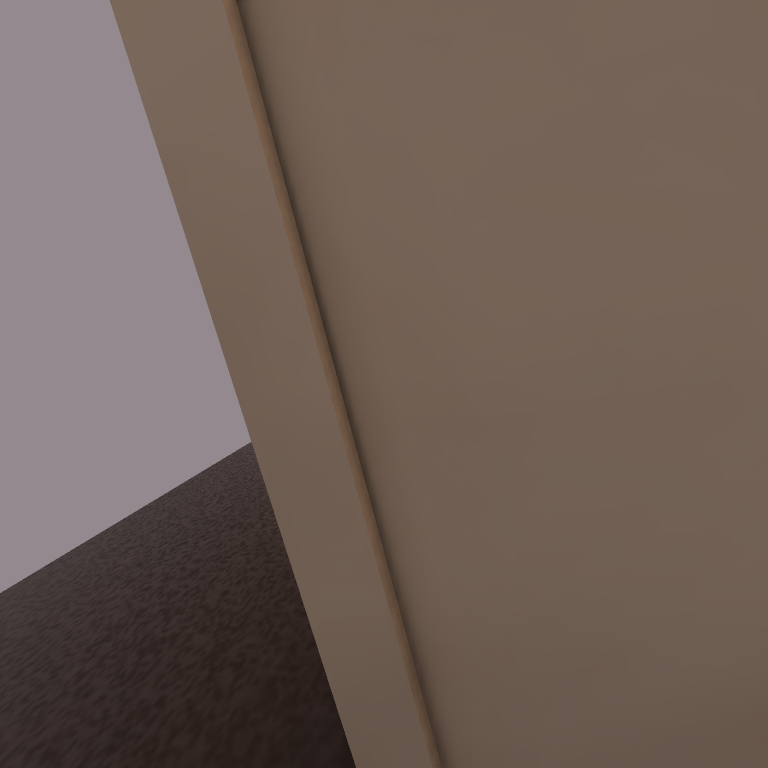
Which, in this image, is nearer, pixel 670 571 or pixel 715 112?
pixel 715 112

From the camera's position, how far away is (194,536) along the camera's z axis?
122.8cm

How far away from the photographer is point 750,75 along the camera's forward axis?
0.163m

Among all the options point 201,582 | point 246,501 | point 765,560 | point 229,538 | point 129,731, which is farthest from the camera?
point 246,501

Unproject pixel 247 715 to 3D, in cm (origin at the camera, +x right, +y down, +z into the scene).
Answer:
(-23.9, 58.0, 54.9)

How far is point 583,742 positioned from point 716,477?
258mm

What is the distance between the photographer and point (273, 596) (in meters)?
0.812

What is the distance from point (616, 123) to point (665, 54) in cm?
3.5

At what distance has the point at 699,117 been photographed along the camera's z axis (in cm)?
17.1

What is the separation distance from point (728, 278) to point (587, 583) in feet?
0.738

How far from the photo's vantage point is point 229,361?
24.8 cm

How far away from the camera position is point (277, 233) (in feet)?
0.713

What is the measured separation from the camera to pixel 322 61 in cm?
20.7

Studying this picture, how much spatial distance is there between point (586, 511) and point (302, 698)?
63.7cm

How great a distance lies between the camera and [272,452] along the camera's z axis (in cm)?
25.6

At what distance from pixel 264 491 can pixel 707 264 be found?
1625mm

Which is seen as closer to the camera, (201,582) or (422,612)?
(422,612)

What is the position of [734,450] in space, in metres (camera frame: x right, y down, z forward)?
(0.222, 0.042, 0.199)

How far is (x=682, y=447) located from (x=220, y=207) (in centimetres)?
35.4

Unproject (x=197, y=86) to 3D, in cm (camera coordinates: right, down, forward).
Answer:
(-12.4, -19.8, 20.9)

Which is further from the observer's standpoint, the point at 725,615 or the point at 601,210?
the point at 725,615

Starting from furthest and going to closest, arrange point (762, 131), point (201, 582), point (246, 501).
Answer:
1. point (246, 501)
2. point (201, 582)
3. point (762, 131)

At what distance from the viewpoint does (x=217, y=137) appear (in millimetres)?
213
